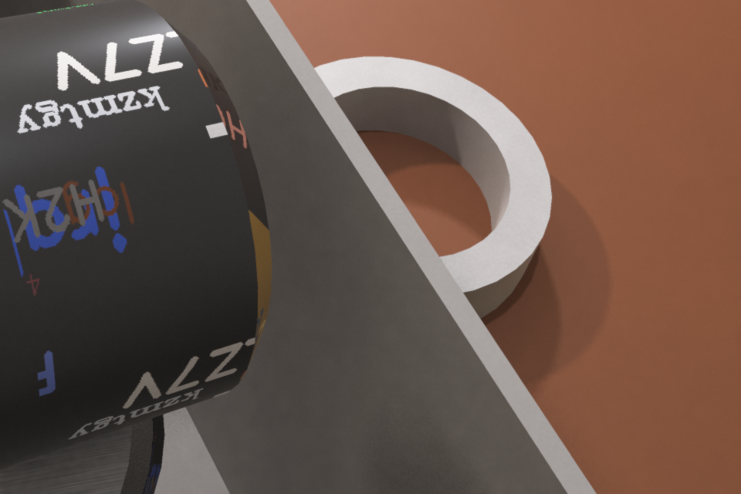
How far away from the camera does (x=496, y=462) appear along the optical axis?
21.9 centimetres

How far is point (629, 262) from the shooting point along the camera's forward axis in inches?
18.02

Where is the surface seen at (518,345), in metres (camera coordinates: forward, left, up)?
(0.426, -0.050, -0.034)

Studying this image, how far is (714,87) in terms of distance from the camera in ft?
1.717

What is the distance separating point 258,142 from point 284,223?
0.018 m

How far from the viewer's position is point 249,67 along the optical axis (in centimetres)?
26.2

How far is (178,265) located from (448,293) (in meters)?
0.048

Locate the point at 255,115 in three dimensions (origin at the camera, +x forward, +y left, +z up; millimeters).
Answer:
(267, 25, 28)

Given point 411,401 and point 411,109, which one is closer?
point 411,401

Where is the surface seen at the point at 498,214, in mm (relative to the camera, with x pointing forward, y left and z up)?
(447, -46, 11)

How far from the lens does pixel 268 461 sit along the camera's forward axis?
33.0 centimetres

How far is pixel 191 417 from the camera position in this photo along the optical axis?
1.254 ft

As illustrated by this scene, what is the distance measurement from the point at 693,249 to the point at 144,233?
31.0 cm

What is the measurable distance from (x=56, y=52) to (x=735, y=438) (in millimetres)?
293

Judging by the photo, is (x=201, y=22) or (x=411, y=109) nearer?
(x=201, y=22)

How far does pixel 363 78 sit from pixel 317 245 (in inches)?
7.99

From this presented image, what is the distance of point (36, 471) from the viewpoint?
262 mm

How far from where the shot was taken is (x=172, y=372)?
0.700 feet

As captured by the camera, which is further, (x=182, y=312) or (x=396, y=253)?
(x=396, y=253)

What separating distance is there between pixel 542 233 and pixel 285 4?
0.497ft

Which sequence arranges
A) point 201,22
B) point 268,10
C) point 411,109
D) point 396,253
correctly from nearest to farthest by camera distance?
1. point 396,253
2. point 268,10
3. point 201,22
4. point 411,109

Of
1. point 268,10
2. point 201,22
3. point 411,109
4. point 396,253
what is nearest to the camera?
point 396,253

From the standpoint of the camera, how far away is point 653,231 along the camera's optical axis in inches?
18.45
